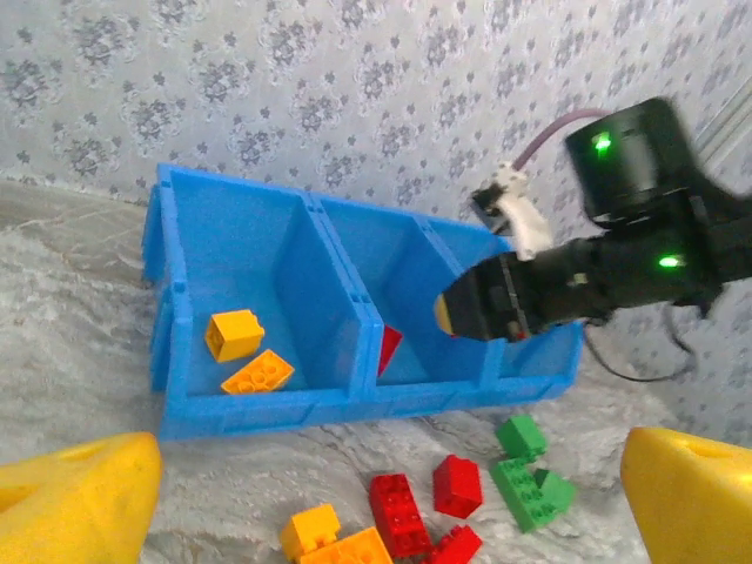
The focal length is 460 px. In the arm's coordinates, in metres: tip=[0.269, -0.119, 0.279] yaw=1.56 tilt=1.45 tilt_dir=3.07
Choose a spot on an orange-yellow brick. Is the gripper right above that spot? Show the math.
Orange-yellow brick: pixel (311, 529)
Going straight down, the gripper lands: below the picture
Gap right in the picture ≈ 0.056 m
Gap up in the picture ≈ 0.113 m
Picture right, in the arm's axes = (cos(yaw), sin(yaw)) = (cos(1.56), sin(1.56)) = (0.011, 1.000)
Picture up, in the arm's axes = (-sin(yaw), cos(yaw)) = (-1.000, 0.011)
Move = gap right × picture right + gap up × picture up = 0.056 × (0.011, 1.000) + 0.113 × (-1.000, 0.011) = (-0.112, 0.057) m
Goal = tip + move = (0.269, -0.119) + (-0.112, 0.057) = (0.157, -0.062) m
Length of the move = √((-0.112)² + 0.057²) = 0.126 m
Lined up (within 0.02 m)? 0.126 ≥ 0.02, so no
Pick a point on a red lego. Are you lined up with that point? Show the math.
Red lego: pixel (397, 519)
Going straight down, the gripper lands: below the picture
Gap right in the picture ≈ 0.126 m
Gap up in the picture ≈ 0.139 m
Picture right, in the arm's axes = (cos(yaw), sin(yaw)) = (cos(1.56), sin(1.56)) = (0.011, 1.000)
Picture up, in the arm's axes = (-sin(yaw), cos(yaw)) = (-1.000, 0.011)
Move = gap right × picture right + gap up × picture up = 0.126 × (0.011, 1.000) + 0.139 × (-1.000, 0.011) = (-0.138, 0.128) m
Goal = tip + move = (0.269, -0.119) + (-0.138, 0.128) = (0.131, 0.009) m
Length of the move = √((-0.138)² + 0.128²) = 0.188 m
Lined up (within 0.02 m)? 0.188 ≥ 0.02, so no
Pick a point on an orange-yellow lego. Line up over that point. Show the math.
Orange-yellow lego: pixel (233, 335)
Going straight down, the gripper lands: below the picture
Gap right in the picture ≈ -0.043 m
Gap up in the picture ≈ 0.259 m
Picture right, in the arm's axes = (cos(yaw), sin(yaw)) = (cos(1.56), sin(1.56)) = (0.011, 1.000)
Picture up, in the arm's axes = (-sin(yaw), cos(yaw)) = (-1.000, 0.011)
Move = gap right × picture right + gap up × picture up = -0.043 × (0.011, 1.000) + 0.259 × (-1.000, 0.011) = (-0.259, -0.040) m
Goal = tip + move = (0.269, -0.119) + (-0.259, -0.040) = (0.010, -0.159) m
Length of the move = √((-0.259)² + (-0.040)²) = 0.262 m
Already lined up (within 0.02 m)? 0.262 ≥ 0.02, so no
